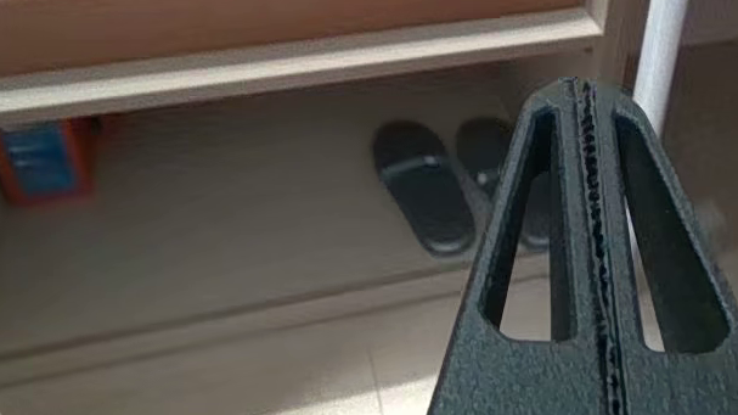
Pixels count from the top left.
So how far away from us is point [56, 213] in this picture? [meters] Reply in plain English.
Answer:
The distance between the lens and point [56, 213] is 1.215 meters.
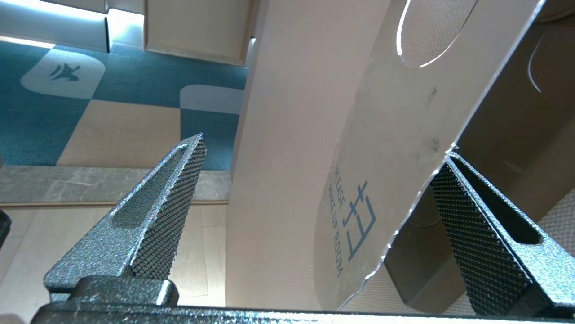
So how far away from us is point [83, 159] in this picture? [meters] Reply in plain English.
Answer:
The distance between the lens and point [83, 159] is 1.374 meters.
